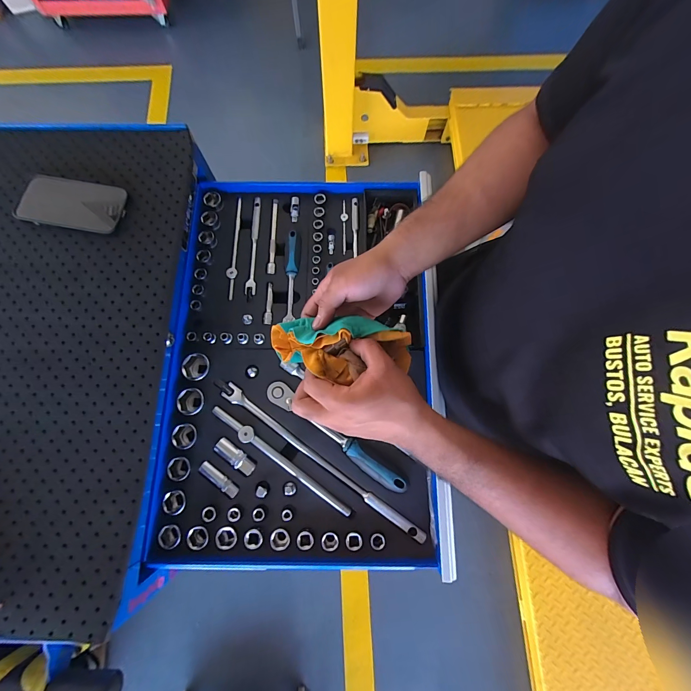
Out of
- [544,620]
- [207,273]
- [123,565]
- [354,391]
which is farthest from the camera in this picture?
[544,620]

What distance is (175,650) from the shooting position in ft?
4.092

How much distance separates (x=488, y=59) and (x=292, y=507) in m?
2.843

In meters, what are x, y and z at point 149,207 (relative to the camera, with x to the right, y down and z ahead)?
(-0.290, -0.204, 0.469)

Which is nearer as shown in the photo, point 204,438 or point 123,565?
point 123,565

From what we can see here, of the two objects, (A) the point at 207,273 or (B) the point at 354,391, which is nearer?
(B) the point at 354,391

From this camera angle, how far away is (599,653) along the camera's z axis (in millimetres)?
1013

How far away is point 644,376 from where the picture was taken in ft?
0.576

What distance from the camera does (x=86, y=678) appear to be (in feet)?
1.225

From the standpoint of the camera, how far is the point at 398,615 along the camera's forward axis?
1.201m

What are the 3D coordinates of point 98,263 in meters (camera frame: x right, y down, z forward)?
(-0.348, -0.115, 0.447)

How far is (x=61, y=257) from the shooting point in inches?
17.71

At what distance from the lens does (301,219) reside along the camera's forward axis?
21.47 inches

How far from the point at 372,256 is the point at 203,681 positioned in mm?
1700

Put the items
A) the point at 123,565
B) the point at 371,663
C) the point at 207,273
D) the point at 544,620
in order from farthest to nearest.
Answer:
1. the point at 371,663
2. the point at 544,620
3. the point at 207,273
4. the point at 123,565

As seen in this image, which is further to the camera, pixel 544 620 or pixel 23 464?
pixel 544 620

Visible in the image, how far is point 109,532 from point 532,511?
454mm

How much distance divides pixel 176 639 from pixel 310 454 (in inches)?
56.43

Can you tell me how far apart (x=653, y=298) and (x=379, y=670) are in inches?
62.59

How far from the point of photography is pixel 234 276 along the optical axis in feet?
1.729

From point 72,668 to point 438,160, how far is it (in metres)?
2.161

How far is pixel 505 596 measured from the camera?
3.960 feet

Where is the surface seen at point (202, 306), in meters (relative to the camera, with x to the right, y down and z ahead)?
(-0.231, -0.063, 0.512)
